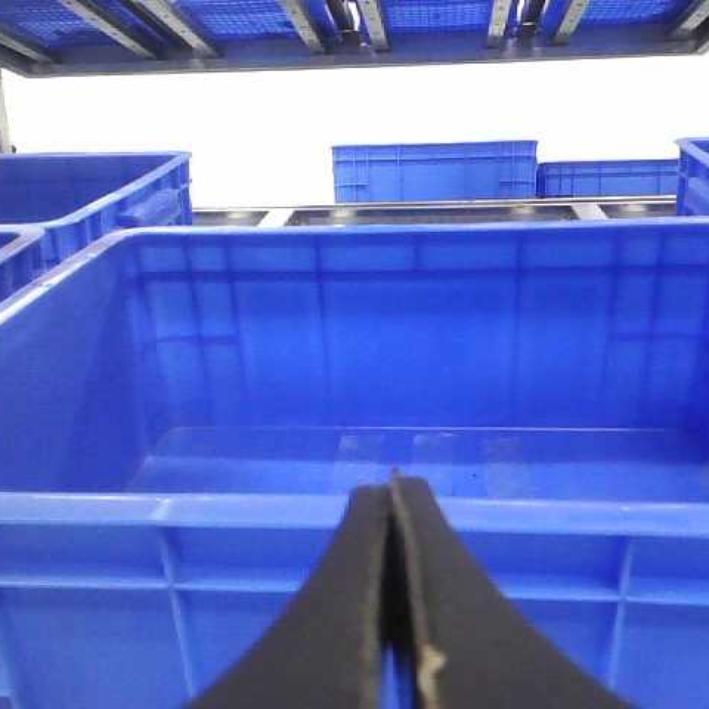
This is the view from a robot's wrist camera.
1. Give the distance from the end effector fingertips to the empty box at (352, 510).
The empty box at (352, 510) is 1.8 cm away.
